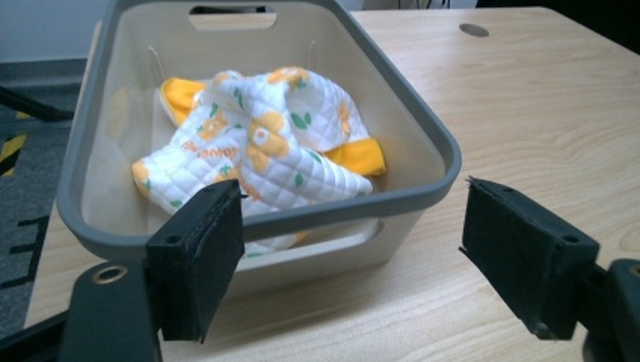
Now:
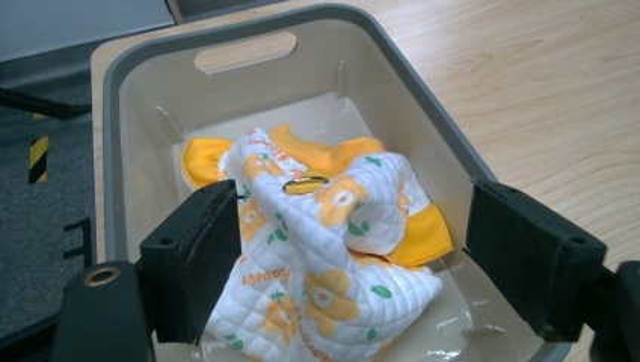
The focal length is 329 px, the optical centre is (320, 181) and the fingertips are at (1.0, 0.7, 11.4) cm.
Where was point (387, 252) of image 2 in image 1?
[325, 150]
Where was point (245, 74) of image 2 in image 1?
[230, 37]
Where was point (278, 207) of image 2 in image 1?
[237, 86]
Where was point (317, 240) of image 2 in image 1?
[263, 93]
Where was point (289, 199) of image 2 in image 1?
[246, 79]
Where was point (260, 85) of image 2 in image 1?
[241, 51]
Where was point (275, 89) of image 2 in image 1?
[254, 58]
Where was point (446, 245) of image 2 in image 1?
[378, 166]
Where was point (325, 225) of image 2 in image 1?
[271, 83]
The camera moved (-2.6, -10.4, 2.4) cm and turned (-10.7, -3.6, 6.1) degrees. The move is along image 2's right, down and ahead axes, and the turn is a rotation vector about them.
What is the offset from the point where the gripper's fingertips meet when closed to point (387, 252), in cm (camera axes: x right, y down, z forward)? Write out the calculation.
Same point in image 1: (325, 150)
Lens distortion: small
Corrected for the turn = (325, 150) rotated by (10.7, 3.6, -6.1) degrees = (339, 85)
Disparity in y = 85 - 252 = -167 px
Pixels from centre = 85 - 181 = -96 px
Depth = (focal length * move down - pixels from centre * move ahead) / disparity = (329 * (-10.4) - (-96) * 2.4) / (-167) = (-3421.6 - (-230.4)) / (-167) = -3191.2 / (-167) = 19.1 cm
Right of the camera = (x - centre x) * depth / focal length = (387 - 320) * 19.1 / 329 = 3.9 cm
Down from the camera = (y - centre y) * depth / focal length = (252 - 181) * 19.1 / 329 = 4.1 cm
Offset = (right, down, depth) - fingertips = (3.9, 4.1, 19.1) - (1.0, 0.7, 11.4) = (2.9, 3.4, 7.7) cm
If I closed now, would that point be between the fingertips? no
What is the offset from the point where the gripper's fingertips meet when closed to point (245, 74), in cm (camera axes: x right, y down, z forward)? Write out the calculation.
Same point in image 1: (230, 37)
Lens distortion: small
Corrected for the turn = (230, 37) rotated by (10.7, 3.6, -6.1) degrees = (224, -29)
Disparity in y = -29 - 74 = -103 px
Pixels from centre = -29 - 181 = -210 px
Depth = (focal length * move down - pixels from centre * move ahead) / disparity = (329 * (-10.4) - (-210) * 2.4) / (-103) = (-3421.6 - (-504)) / (-103) = -2917.6 / (-103) = 28.3 cm
Right of the camera = (x - centre x) * depth / focal length = (245 - 320) * 28.3 / 329 = -6.5 cm
Down from the camera = (y - centre y) * depth / focal length = (74 - 181) * 28.3 / 329 = -9.2 cm
Offset = (right, down, depth) - fingertips = (-6.5, -9.2, 28.3) - (1.0, 0.7, 11.4) = (-7.5, -9.9, 16.9) cm
If I closed now, would that point be between the fingertips? no
